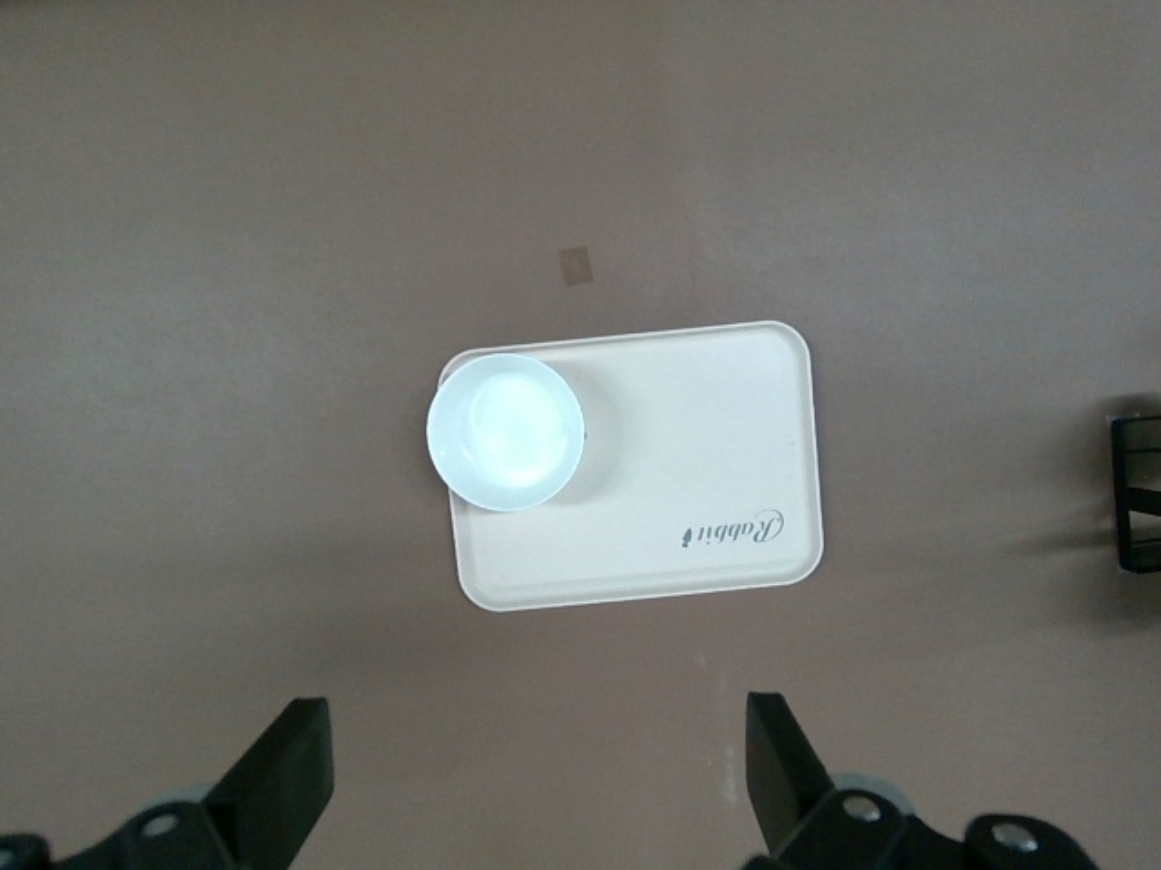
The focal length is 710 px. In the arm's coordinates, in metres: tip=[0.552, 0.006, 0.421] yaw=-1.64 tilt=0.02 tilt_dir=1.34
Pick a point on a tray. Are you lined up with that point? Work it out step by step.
Tray: pixel (710, 455)
Spot straight below the gripper: (584, 473)
Gap right in the picture ≈ 0.104 m
Gap up in the picture ≈ 0.013 m
Picture right, in the arm's axes = (cos(yaw), sin(yaw)) = (cos(-1.64), sin(-1.64)) = (-0.069, -0.998)
Picture up, in the arm's axes = (-sin(yaw), cos(yaw)) = (0.998, -0.069)
Move = gap right × picture right + gap up × picture up = 0.104 × (-0.069, -0.998) + 0.013 × (0.998, -0.069) = (0.006, -0.105) m
Goal = tip + move = (0.552, 0.006) + (0.006, -0.105) = (0.558, -0.099) m
Distance to move = √(0.006² + (-0.105)²) = 0.105 m
Lined up (within 0.02 m)? 0.105 ≥ 0.02, so no
